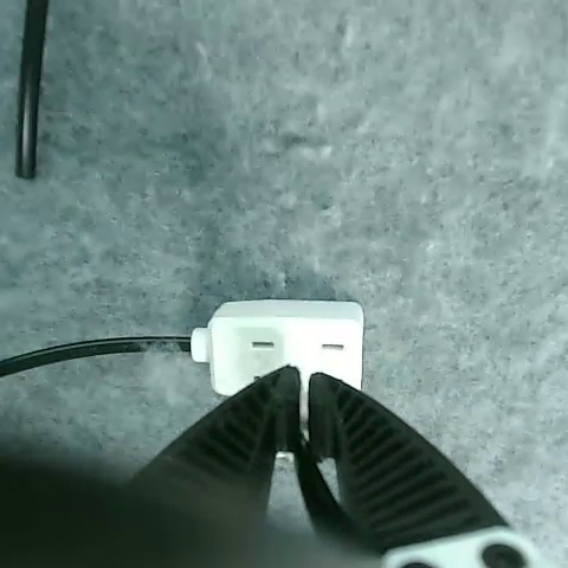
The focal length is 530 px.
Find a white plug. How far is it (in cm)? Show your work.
Position in the image: (252, 337)
Edge pixels: (191, 348), (362, 346)
Size in the image = √((362 - 191)² + (348 - 346)²) = 171 px
Physical size ≈ 5.7 cm
Distance = focal length × physical size / size in the image = 530 × 5.7 / 171 = 17.7 cm
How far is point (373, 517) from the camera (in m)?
0.086
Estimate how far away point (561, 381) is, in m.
0.185
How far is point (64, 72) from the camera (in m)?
0.163
